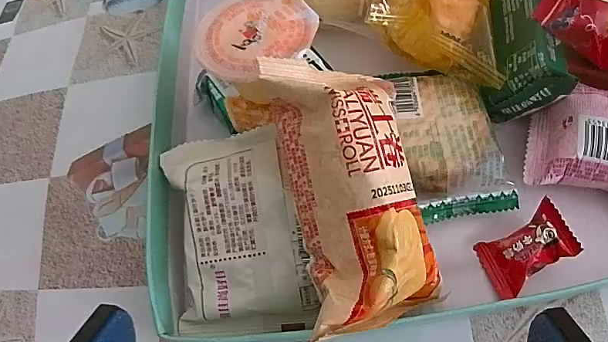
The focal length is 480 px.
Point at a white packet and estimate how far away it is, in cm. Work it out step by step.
Position in the image: (234, 228)
Edge pixels: (223, 139), (251, 333)
Size in the image = sqrt((251 - 223)**2 + (333 - 139)**2) = 196 px
True size ~ 7.9 cm
Distance = focal length * true size / size in the image = 480 * 7.9 / 196 = 19.3 cm
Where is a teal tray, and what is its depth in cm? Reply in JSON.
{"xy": [165, 59], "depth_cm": 21.9}
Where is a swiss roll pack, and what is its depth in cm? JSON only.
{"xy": [350, 198], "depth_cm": 14.8}
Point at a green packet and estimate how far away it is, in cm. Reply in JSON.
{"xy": [462, 140], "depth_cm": 19.6}
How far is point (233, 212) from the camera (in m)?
0.18
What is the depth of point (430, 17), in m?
0.19
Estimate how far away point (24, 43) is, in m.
0.27
